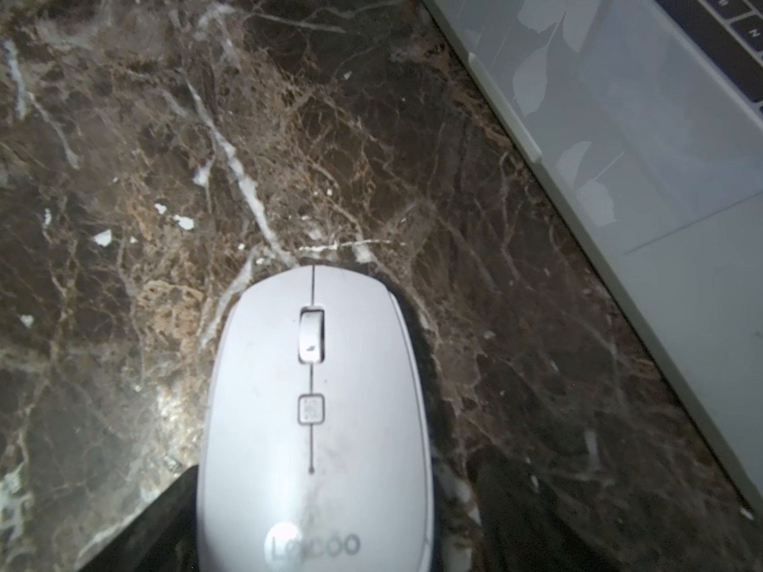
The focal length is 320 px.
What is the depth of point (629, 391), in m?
0.104
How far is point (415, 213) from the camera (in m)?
0.123
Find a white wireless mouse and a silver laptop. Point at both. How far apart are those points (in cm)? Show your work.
White wireless mouse: at (316, 473), depth ≈ 7.3 cm
Silver laptop: at (647, 98), depth ≈ 12.9 cm
Difference across the image ≈ 17.0 cm
Depth difference = 12.9 - 7.3 = 5.6 cm
Straight-line distance = √(difference across the image² + depth difference²) = √(17.0² + 5.6²) = 17.9 cm
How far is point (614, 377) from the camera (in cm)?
10.5
